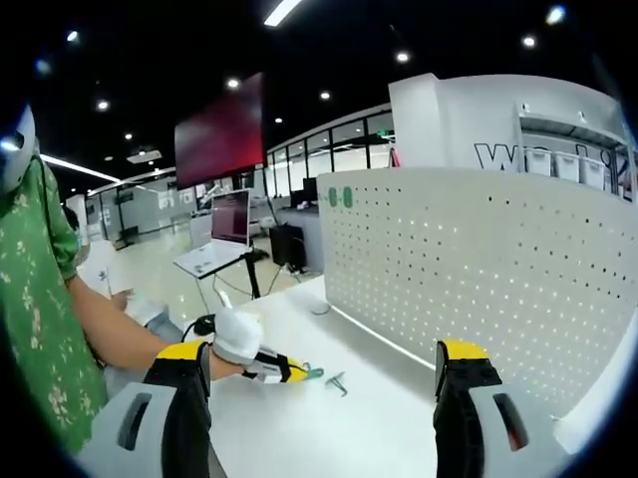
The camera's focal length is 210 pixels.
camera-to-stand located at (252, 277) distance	99.9 centimetres
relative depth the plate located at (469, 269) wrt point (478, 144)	-152.1 centimetres
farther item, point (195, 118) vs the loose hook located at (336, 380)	Point (195, 118)
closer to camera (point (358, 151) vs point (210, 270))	Point (210, 270)
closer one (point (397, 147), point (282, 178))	Point (397, 147)
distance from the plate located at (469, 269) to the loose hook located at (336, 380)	30.1 centimetres
